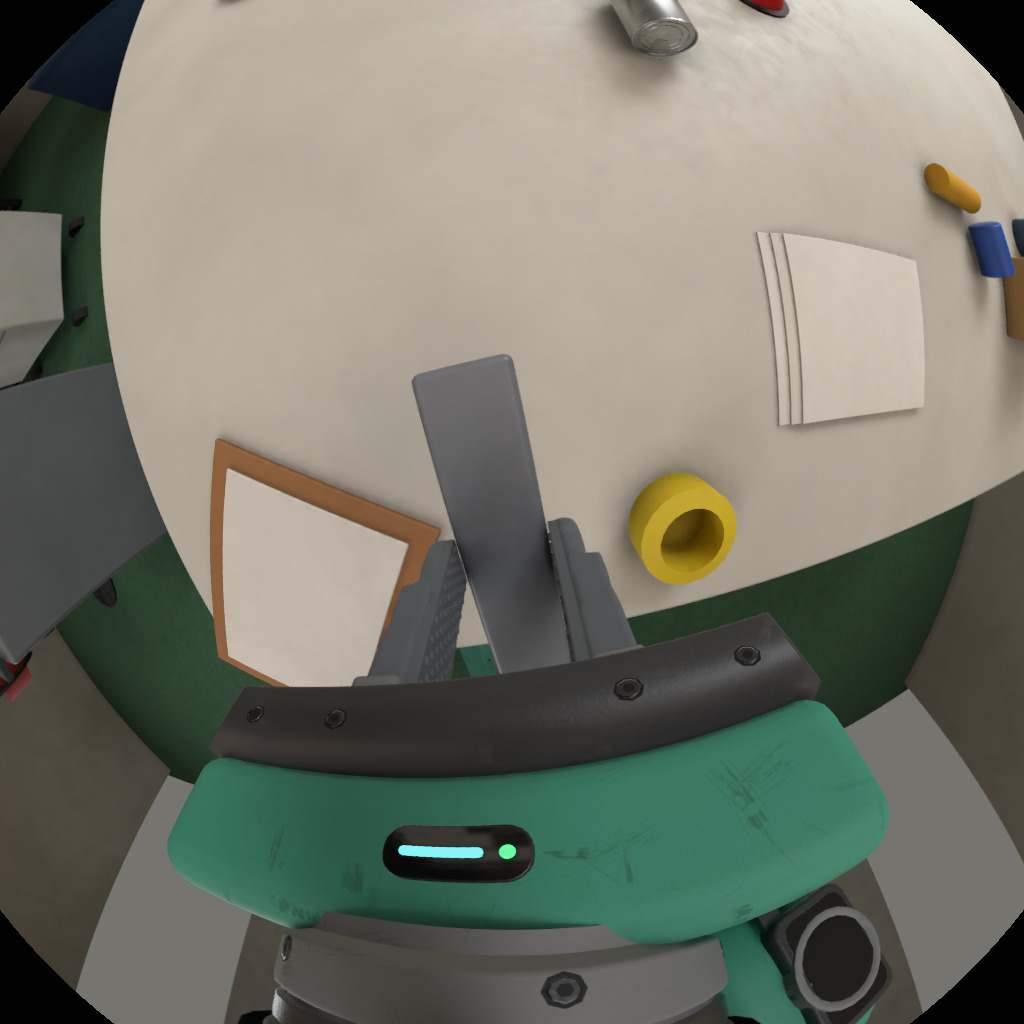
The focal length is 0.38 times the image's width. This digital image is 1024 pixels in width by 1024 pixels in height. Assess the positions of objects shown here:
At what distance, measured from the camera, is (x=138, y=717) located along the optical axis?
2001 mm

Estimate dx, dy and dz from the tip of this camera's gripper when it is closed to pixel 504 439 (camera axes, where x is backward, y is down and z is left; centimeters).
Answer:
(2.2, -4.0, 0.0)

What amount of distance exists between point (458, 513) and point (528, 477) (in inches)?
1.12

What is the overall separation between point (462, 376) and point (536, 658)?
0.124 m

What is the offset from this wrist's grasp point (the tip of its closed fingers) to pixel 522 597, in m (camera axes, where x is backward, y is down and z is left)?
(-0.004, 0.019, -0.007)

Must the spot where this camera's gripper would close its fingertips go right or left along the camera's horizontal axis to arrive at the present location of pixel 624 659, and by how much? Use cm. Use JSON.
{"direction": "right", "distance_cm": 2.1}

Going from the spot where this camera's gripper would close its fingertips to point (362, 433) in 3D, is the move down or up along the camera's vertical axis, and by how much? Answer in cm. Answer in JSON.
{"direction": "up", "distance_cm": 8.8}

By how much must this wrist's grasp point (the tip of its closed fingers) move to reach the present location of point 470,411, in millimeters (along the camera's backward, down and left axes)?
(26, -49, 11)

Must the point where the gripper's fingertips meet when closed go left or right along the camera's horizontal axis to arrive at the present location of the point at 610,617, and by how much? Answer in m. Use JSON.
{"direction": "right", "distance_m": 0.026}

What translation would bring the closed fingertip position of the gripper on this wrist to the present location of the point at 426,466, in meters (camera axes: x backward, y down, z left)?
(-0.201, -0.057, 0.076)

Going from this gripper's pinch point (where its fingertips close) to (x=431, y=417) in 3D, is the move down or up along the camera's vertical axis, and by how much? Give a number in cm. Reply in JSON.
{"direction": "up", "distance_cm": 4.7}

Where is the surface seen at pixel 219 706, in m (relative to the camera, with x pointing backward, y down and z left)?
(-1.731, 1.204, 1.810)

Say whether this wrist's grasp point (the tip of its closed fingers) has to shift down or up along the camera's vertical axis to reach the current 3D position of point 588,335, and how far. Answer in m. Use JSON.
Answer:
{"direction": "up", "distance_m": 0.166}

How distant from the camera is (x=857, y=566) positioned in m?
1.344

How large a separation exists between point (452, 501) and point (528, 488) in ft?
0.090

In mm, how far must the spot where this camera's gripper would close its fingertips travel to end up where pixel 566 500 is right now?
223

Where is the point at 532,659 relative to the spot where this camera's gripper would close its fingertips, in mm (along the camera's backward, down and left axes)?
(-18, 52, -12)

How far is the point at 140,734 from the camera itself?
215.9 cm

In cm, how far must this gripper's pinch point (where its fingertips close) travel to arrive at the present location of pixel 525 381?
21.4

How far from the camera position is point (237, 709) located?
2.40 inches
